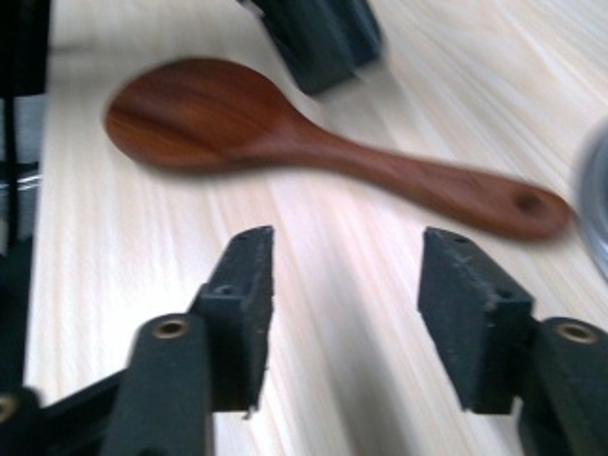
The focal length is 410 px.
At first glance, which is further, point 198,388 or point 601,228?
point 601,228

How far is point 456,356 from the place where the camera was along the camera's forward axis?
0.265 feet

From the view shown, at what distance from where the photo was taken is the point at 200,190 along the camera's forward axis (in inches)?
7.26

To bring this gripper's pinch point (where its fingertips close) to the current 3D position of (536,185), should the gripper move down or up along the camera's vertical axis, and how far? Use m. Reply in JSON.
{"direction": "up", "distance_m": 0.023}

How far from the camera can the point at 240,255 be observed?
8.6cm

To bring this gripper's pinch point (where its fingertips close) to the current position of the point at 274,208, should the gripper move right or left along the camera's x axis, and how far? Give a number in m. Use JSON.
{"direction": "left", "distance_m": 0.022}

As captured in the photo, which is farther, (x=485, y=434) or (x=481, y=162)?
(x=481, y=162)

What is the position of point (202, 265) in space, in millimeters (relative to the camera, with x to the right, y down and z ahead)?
(-40, 15, 163)

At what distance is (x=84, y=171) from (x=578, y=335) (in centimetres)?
20.6

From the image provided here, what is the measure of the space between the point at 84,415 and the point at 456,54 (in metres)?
0.23

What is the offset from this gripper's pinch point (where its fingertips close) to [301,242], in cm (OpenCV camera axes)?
(-1.1, -0.1, 5.2)

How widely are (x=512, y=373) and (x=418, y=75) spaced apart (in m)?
0.18

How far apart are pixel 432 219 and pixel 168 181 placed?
118 mm

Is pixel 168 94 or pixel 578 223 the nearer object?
pixel 578 223

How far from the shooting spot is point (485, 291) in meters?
0.07

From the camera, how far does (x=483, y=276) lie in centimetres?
7.5

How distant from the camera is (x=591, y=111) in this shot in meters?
0.19

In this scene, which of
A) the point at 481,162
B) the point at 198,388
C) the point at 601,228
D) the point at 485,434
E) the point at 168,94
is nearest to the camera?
the point at 198,388

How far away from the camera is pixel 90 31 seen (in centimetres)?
27.2

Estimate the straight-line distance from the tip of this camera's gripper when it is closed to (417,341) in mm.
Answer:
49

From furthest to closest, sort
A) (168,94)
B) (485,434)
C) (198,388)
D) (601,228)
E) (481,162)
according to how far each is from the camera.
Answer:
(168,94) > (481,162) > (601,228) > (485,434) > (198,388)

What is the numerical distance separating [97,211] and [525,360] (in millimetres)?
176

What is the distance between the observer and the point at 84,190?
19.3 cm

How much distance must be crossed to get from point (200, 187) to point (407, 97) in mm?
109

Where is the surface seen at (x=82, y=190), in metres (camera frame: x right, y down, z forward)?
(-0.103, -0.017, 0.193)

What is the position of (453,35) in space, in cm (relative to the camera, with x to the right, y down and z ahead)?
(8.3, -10.7, 22.8)

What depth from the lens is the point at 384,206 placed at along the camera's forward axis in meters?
0.17
